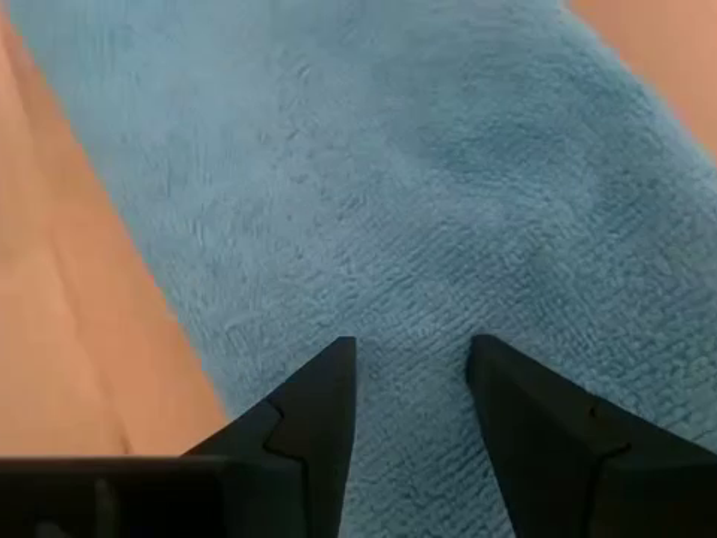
The spot at pixel (x=584, y=141) closer than 20 cm to the lens? True or false?
Answer:
True.
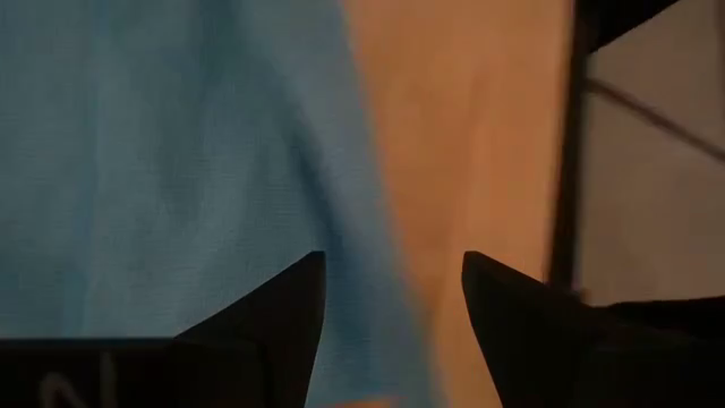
The spot at pixel (x=590, y=278) closer than 30 cm to the lens? True or false?
Answer:
True.
